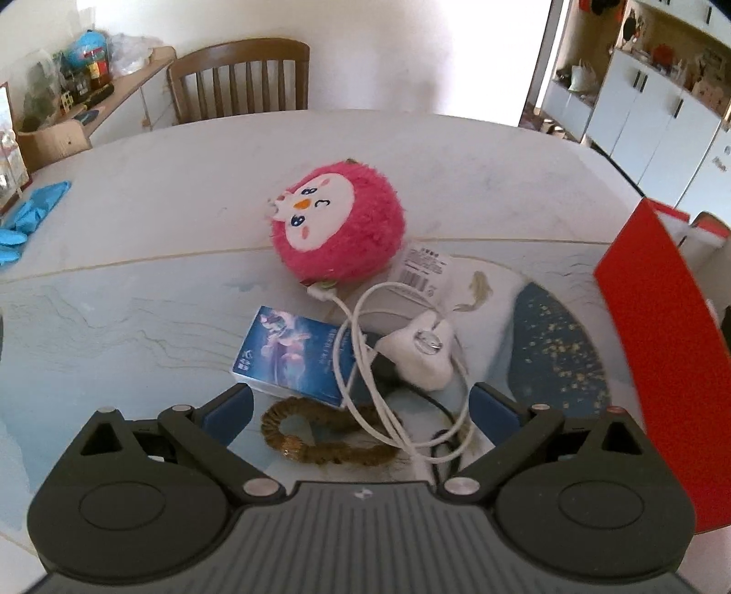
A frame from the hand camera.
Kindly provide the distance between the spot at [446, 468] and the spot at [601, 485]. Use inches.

6.2in.

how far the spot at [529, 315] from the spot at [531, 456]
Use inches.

8.9in.

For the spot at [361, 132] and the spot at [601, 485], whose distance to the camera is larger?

The spot at [361, 132].

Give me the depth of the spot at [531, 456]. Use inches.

2.7in.

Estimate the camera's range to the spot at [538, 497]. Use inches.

2.0in.

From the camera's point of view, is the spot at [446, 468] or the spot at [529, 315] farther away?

The spot at [529, 315].

